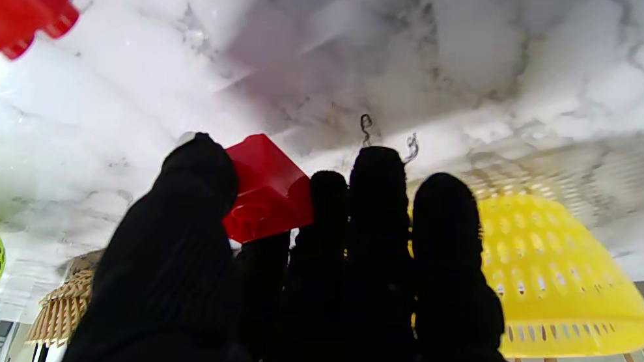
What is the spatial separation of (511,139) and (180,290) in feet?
0.471

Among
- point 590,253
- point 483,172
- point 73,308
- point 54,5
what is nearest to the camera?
point 54,5

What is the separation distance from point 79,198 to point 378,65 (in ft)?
0.631

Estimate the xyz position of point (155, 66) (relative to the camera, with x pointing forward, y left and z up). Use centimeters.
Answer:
(11.7, 5.6, 3.9)

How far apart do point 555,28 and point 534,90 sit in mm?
25

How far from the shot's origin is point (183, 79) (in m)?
0.123

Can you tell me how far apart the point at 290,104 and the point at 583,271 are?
13.0 cm

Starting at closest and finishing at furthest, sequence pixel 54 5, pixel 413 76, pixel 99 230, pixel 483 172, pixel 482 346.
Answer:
pixel 54 5, pixel 482 346, pixel 413 76, pixel 483 172, pixel 99 230

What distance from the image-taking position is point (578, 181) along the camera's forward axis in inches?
7.18

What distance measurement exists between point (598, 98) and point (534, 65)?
0.033 metres

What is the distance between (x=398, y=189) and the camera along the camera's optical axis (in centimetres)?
12.6

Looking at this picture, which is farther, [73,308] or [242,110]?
[73,308]

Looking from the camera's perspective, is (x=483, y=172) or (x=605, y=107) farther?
(x=483, y=172)

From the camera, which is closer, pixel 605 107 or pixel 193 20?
pixel 193 20

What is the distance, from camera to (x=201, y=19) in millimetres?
103

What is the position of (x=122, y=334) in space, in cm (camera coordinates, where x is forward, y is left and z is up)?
(5.3, 3.2, -2.5)

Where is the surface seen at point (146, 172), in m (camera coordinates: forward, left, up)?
(0.178, 0.091, 0.004)

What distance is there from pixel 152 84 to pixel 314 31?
0.062 meters

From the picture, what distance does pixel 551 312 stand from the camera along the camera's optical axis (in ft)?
0.431

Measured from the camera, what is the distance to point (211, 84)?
12.6cm

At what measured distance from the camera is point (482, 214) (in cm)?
17.6

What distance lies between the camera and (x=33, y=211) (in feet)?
0.730

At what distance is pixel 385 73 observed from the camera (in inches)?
4.82
